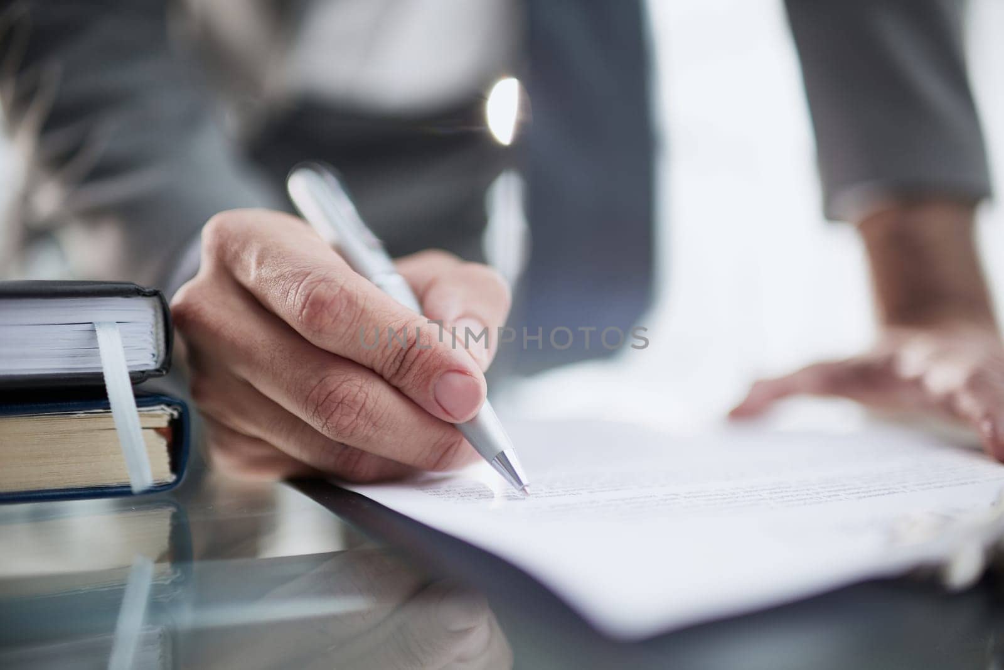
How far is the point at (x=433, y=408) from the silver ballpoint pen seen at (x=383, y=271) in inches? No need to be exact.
Roughly 2 inches.
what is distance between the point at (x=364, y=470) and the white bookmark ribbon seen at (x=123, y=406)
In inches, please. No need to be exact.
Approximately 3 inches.
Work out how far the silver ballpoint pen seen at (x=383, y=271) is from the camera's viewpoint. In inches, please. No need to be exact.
That's 9 inches.
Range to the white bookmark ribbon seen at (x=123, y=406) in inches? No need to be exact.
It's about 8 inches away.
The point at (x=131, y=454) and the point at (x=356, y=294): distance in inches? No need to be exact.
Estimated: 3 inches.
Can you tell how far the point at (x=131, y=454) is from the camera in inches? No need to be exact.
About 8 inches from the camera.
